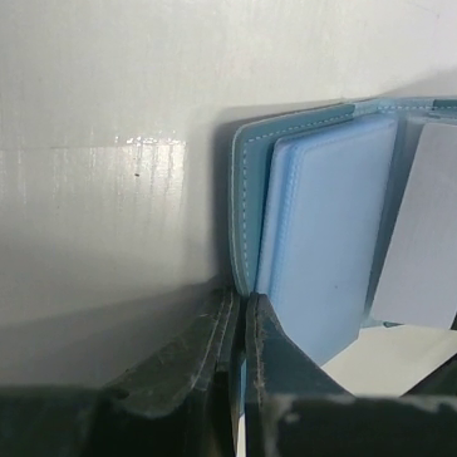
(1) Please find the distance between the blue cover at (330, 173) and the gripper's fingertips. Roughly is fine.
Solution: approx. 2 in
